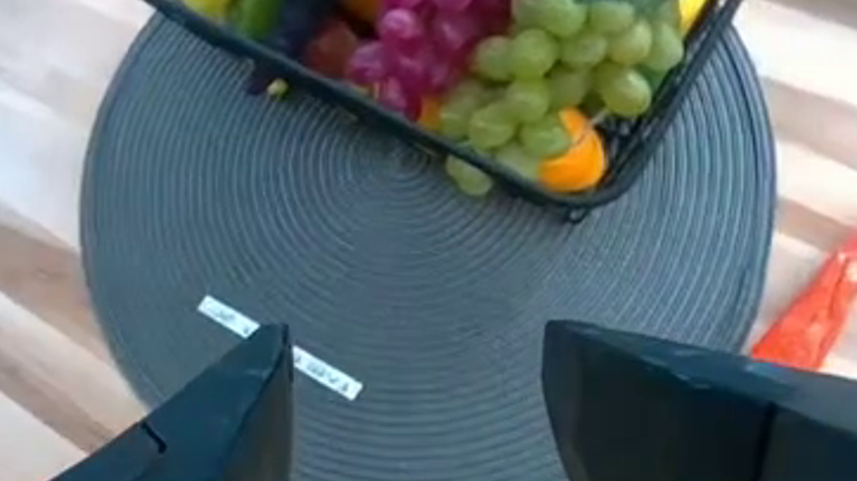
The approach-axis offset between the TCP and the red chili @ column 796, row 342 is 19.7 cm.
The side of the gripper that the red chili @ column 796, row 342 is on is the right.
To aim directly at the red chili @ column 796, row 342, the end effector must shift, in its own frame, down.
